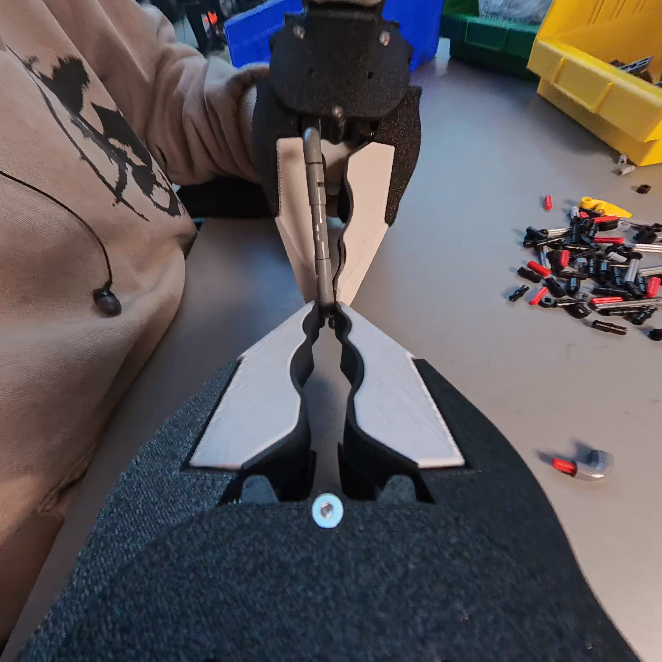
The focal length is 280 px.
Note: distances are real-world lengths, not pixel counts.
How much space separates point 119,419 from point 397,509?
0.717ft

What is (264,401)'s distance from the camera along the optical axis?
3.10 inches

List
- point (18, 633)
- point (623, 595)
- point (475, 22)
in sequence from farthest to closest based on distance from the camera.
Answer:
1. point (475, 22)
2. point (18, 633)
3. point (623, 595)

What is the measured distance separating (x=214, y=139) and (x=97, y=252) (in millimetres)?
166

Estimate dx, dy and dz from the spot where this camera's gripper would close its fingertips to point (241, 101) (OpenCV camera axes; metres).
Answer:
(-0.080, -0.190, 0.096)

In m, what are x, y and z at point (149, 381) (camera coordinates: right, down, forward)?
(-0.137, 0.038, 0.210)

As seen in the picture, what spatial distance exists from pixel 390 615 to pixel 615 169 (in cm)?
37.4

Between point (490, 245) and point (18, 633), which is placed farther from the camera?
point (490, 245)

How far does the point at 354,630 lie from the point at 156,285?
251 millimetres

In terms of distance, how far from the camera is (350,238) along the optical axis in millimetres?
150

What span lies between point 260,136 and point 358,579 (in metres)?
0.182

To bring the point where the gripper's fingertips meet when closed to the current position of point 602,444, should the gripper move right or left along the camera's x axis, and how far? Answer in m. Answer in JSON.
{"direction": "right", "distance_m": 0.137}

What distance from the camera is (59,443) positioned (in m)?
0.148

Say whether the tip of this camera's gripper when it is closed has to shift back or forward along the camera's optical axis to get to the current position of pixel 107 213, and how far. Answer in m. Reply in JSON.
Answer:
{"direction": "forward", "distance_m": 0.040}

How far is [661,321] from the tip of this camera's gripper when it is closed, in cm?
20.3

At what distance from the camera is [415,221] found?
0.258m

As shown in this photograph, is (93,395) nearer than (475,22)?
Yes

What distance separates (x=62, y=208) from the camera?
0.546 feet

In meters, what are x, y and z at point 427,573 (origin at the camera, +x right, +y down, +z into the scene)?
(0.015, 0.038, 0.044)

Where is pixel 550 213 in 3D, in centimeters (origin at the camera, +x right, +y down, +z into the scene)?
(18.5, -9.9, 23.5)

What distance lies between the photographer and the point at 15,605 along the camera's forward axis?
0.506 feet

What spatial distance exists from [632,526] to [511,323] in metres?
0.112

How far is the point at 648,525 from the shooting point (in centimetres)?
12.2

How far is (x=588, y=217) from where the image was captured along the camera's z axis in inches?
8.39

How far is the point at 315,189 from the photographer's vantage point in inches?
4.85

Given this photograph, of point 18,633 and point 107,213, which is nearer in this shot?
point 18,633

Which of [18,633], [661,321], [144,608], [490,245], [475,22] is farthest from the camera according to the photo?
[475,22]
